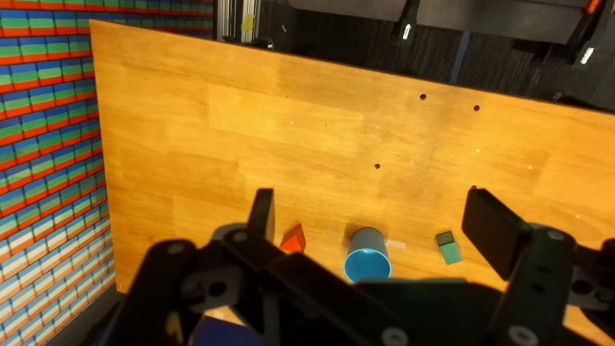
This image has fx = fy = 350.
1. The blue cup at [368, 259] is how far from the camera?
Approx. 635 millimeters.
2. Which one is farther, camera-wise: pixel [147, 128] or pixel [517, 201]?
Pixel [147, 128].
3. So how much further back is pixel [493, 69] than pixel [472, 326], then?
Approx. 1134 millimeters.
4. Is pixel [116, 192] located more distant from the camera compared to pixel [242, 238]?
Yes.
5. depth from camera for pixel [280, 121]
Approx. 598 millimeters.
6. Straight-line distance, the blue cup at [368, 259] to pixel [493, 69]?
Approx. 936 millimeters.
